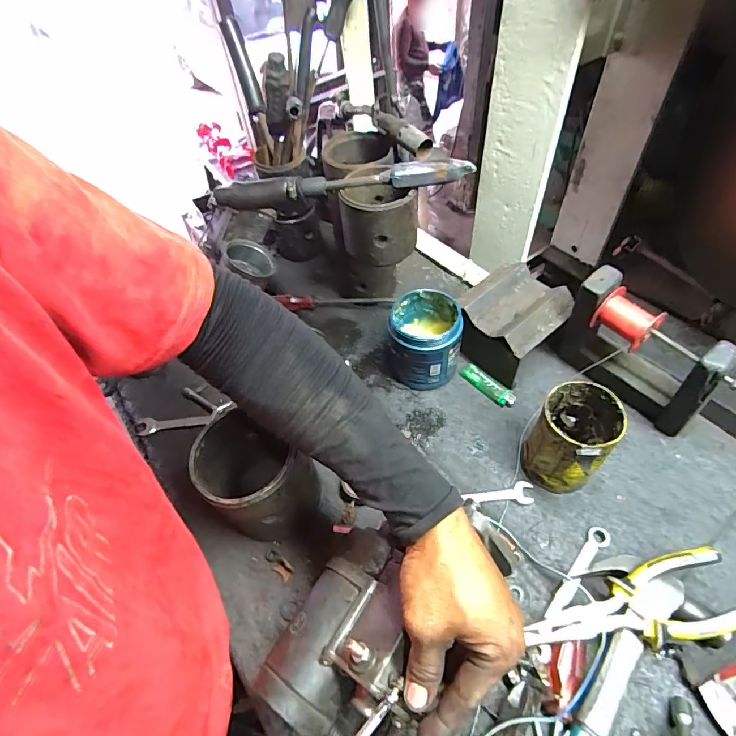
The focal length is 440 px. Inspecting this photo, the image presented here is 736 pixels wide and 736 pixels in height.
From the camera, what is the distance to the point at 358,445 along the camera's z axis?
313 mm

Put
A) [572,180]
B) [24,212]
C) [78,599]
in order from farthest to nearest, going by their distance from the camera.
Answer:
[572,180] > [78,599] > [24,212]

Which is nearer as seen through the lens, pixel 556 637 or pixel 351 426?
pixel 351 426

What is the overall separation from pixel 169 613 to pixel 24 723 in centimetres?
12.6

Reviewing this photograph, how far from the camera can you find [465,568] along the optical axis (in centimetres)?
28.9

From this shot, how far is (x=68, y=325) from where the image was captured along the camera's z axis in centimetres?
23.1

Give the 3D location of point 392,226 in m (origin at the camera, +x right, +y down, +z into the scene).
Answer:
(0.026, -0.155, 0.478)

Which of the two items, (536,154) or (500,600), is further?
(536,154)

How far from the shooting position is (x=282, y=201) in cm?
67.2

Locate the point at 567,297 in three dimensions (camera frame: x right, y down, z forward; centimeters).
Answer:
(24.9, -8.8, 54.5)

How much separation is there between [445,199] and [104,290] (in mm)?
2346

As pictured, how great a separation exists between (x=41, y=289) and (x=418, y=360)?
1.307ft

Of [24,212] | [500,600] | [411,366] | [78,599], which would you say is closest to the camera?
[24,212]

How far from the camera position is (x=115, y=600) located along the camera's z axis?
0.273 m

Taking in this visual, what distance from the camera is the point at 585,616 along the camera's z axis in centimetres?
38.6

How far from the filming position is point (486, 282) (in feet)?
1.894

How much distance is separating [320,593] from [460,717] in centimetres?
15.0

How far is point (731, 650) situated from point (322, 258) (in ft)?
2.314

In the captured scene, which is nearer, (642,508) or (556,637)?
(556,637)

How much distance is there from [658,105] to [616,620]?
83.7 centimetres

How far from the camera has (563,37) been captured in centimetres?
55.1

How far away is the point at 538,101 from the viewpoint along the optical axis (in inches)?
24.32

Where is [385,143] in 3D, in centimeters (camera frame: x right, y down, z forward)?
(2.2, -28.0, 54.4)
